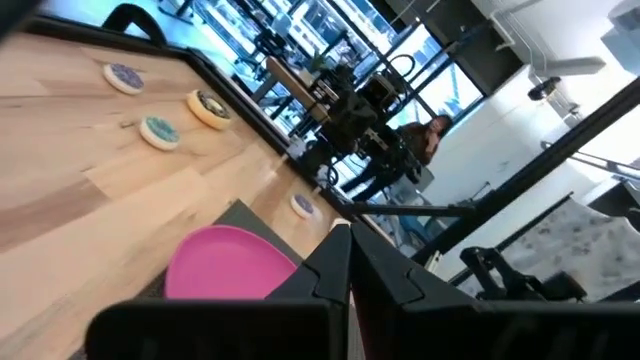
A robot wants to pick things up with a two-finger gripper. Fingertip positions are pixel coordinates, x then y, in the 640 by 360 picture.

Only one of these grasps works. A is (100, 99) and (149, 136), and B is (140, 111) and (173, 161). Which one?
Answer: B

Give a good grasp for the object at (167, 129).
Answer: [[133, 118], [181, 152]]

